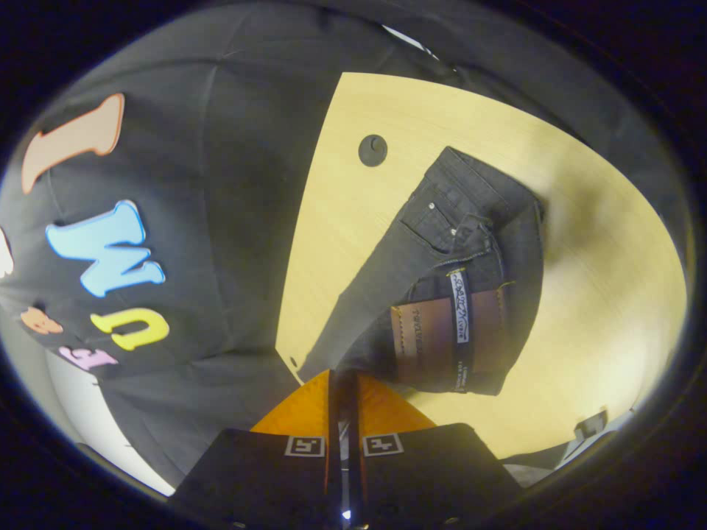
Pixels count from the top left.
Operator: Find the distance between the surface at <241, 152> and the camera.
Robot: 51.3 centimeters.
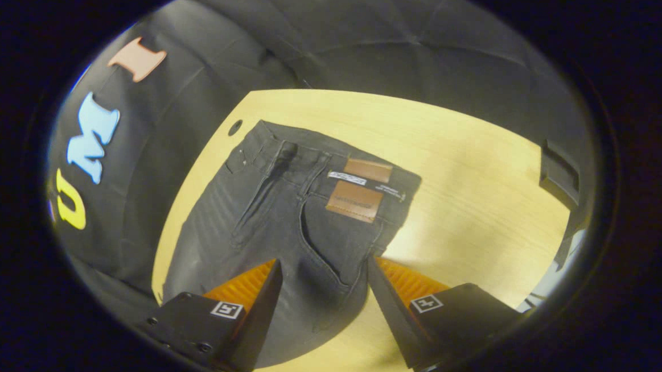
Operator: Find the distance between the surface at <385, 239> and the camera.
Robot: 14.9 centimeters.
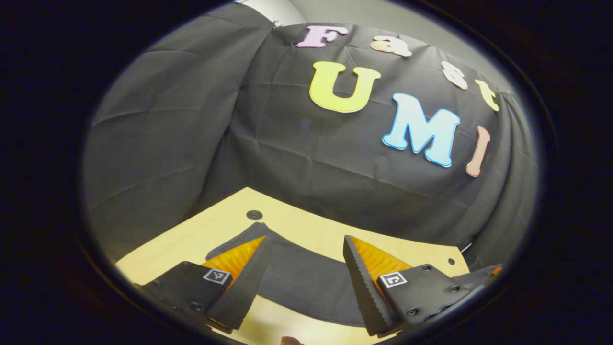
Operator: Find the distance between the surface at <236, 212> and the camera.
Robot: 46.3 centimeters.
